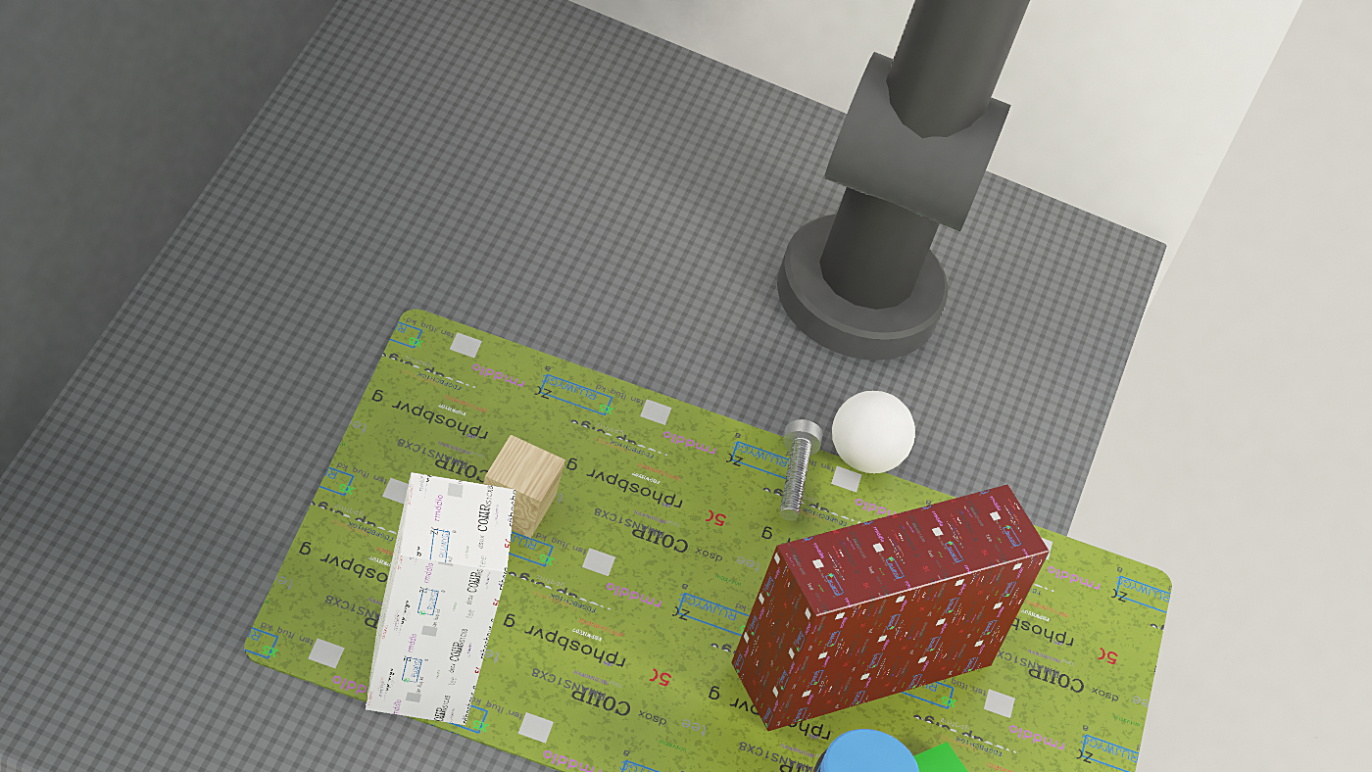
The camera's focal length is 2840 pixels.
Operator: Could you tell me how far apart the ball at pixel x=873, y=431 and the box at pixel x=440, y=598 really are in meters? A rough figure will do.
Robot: Approx. 0.5 m
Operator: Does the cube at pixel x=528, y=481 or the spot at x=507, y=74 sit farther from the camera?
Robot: The spot at x=507, y=74
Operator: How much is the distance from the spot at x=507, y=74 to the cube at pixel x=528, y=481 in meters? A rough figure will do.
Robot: Approx. 0.5 m
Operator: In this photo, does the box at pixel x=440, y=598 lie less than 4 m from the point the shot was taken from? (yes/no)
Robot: Yes
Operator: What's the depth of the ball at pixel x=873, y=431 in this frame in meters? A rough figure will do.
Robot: Approx. 2.3 m
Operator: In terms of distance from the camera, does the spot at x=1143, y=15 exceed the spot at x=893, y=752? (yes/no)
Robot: Yes
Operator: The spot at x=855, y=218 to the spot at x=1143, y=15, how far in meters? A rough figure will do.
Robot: Approx. 0.3 m
